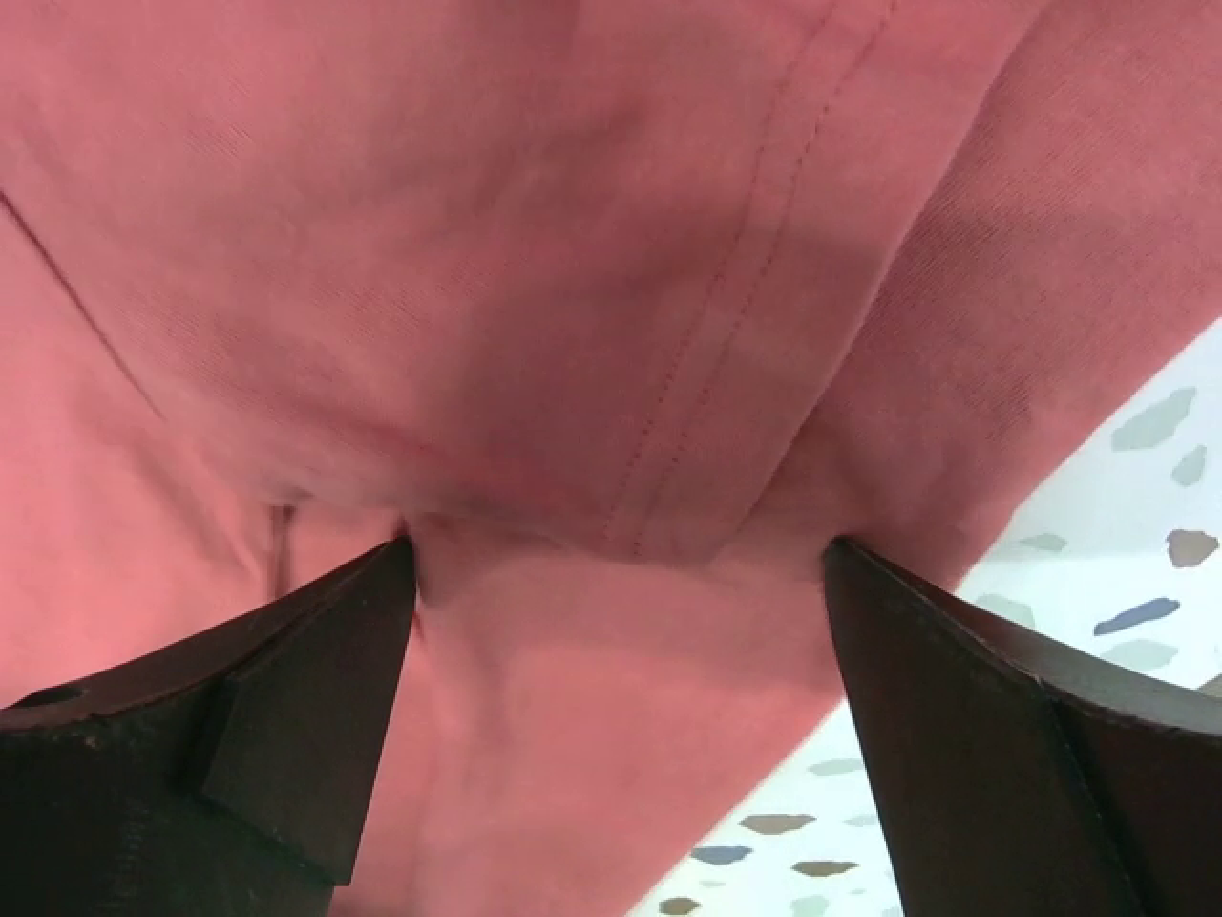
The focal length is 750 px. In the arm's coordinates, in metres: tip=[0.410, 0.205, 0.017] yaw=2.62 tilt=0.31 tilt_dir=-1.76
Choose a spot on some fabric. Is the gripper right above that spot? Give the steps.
Fabric: at (638, 297)
Going straight down, the gripper lands at: (619, 560)
Error right in the picture ≈ 0.004 m
Error up in the picture ≈ 0.058 m
Picture right, in the arm's axes = (cos(yaw), sin(yaw)) = (cos(2.62), sin(2.62)) = (-0.867, 0.498)
Picture up, in the arm's axes = (-sin(yaw), cos(yaw)) = (-0.498, -0.867)
Move = error right * picture right + error up * picture up = 0.004 * (-0.867, 0.498) + 0.058 * (-0.498, -0.867) = (-0.032, -0.048) m
New position = tip + move = (0.410, 0.205) + (-0.032, -0.048) = (0.378, 0.157) m
Length of the move = sqrt((-0.032)^2 + (-0.048)^2) = 0.058 m
Lined up (within 0.02 m)? 0.058 >= 0.02, so no
